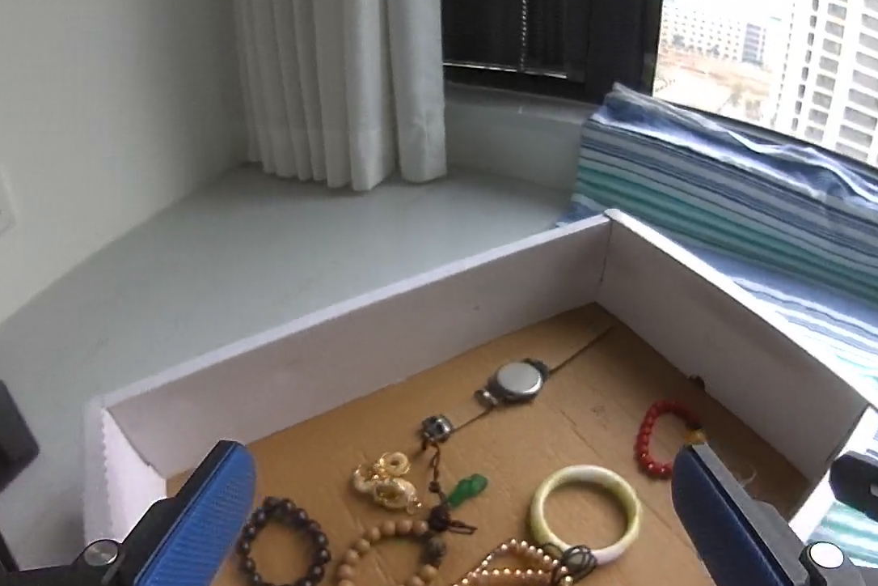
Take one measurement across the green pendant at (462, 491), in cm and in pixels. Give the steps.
Actual span ≈ 3.4 cm
Edges: (444, 502), (486, 477)
Span in pixels = √((486 − 444)² + (502 − 477)²) = 49 px
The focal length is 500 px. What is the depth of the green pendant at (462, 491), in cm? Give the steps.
Distance from the camera = focal length × actual span ÷ span in pixels = 500 × 3.4 ÷ 49 = 34.7 cm
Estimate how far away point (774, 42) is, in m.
0.56
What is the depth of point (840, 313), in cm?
47.5
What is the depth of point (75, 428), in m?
0.36
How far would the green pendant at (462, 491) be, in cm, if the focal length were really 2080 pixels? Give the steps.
Distance from the camera = focal length × actual span ÷ span in pixels = 2080 × 3.4 ÷ 49 = 144.3 cm
